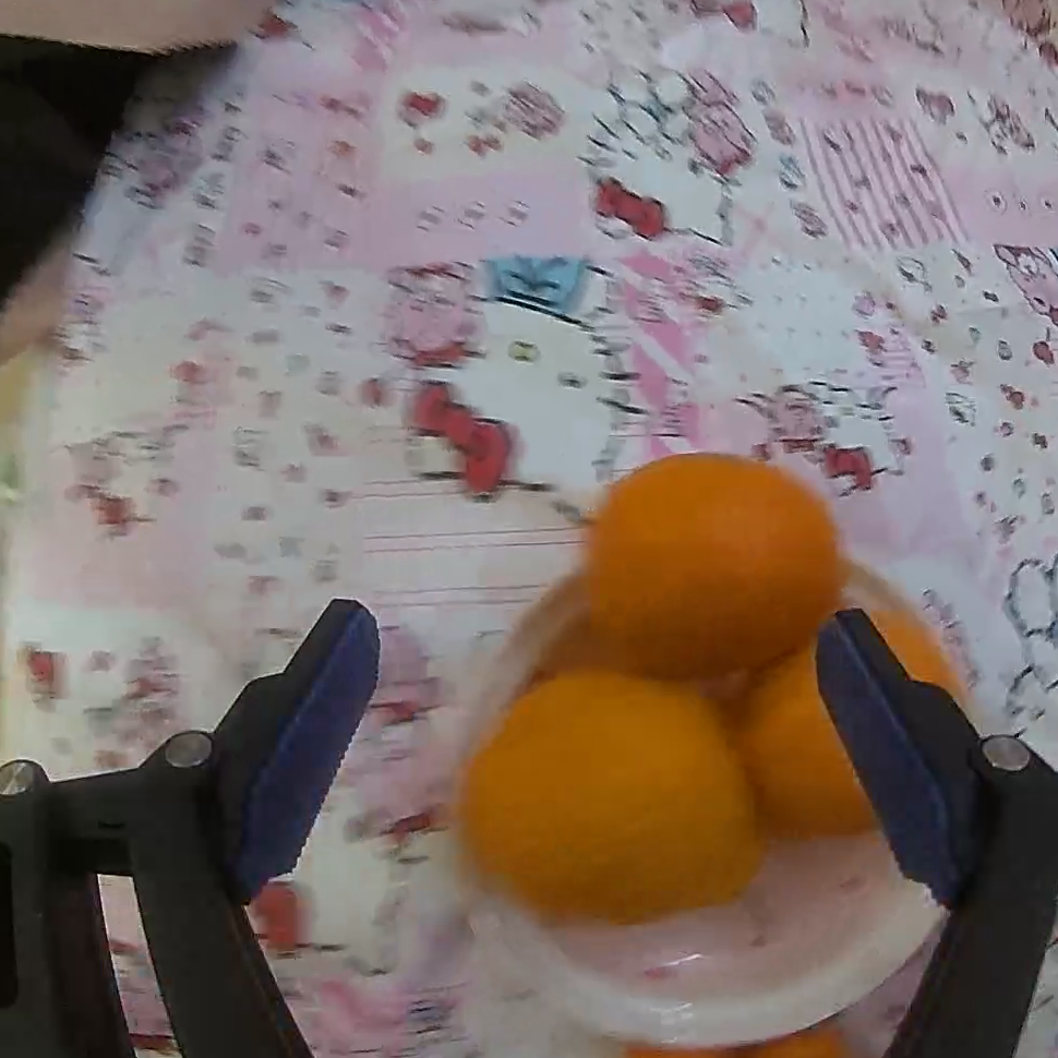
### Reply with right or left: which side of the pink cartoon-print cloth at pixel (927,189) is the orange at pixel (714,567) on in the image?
Left.

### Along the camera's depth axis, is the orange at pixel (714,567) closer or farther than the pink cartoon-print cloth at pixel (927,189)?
Closer.

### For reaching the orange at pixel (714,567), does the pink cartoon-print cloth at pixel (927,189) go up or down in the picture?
Down.

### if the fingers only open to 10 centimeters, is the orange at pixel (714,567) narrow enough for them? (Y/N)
Y.

